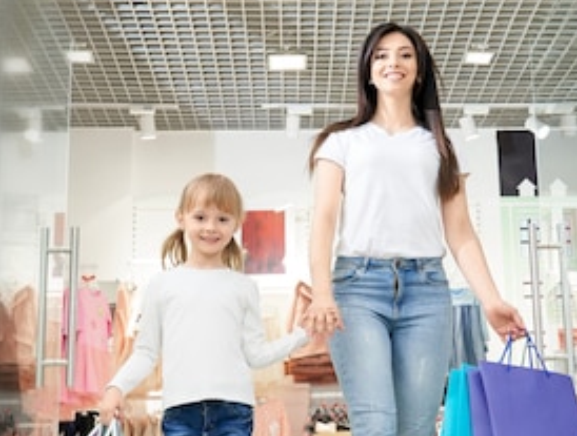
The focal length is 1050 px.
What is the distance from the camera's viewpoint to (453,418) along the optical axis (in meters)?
2.11

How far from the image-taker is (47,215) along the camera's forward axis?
11.1 feet

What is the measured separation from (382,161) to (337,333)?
387mm

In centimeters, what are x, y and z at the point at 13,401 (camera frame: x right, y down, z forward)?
(-74, 49, 281)

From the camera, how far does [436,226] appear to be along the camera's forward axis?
2.28 metres

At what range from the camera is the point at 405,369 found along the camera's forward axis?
7.20ft

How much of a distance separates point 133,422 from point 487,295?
295cm

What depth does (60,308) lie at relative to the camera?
3.60m

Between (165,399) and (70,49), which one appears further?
(70,49)

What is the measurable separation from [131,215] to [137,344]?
127 inches

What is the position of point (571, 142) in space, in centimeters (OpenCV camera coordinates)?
(106, -28, 389)

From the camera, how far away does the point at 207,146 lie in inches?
237

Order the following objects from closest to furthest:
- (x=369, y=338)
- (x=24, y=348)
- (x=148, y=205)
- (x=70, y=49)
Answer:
(x=369, y=338) → (x=24, y=348) → (x=70, y=49) → (x=148, y=205)

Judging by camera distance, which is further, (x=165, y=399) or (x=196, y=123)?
(x=196, y=123)

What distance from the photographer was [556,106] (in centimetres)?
443

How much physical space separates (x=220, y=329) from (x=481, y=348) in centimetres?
270

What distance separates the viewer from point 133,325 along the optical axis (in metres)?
5.28

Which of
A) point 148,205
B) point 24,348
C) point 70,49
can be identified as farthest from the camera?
point 148,205

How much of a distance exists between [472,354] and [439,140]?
2729 mm

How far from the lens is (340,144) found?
91.8 inches

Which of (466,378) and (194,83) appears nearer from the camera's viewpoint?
(466,378)

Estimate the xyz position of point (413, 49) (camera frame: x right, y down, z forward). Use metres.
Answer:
(0.28, -0.38, 2.37)

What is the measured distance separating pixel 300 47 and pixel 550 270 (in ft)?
6.02
